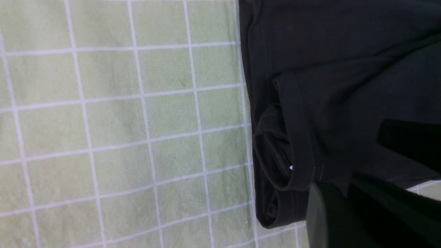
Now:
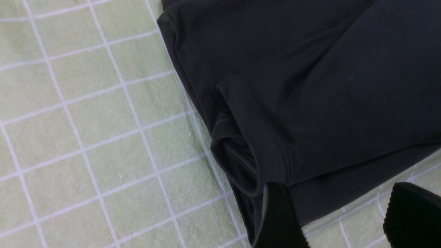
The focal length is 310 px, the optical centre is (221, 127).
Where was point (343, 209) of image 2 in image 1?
out of view
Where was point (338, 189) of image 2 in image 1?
out of view
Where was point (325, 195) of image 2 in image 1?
out of view
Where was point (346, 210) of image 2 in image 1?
out of view
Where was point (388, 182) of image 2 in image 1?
out of view
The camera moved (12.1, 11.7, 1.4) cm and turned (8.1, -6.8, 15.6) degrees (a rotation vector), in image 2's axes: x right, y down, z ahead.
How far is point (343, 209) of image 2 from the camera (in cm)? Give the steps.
In image 1: out of view, so can't triangulate
Estimated depth ~ 30.5 cm
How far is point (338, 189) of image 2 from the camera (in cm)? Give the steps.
In image 1: out of view, so can't triangulate
Estimated depth ~ 27.1 cm
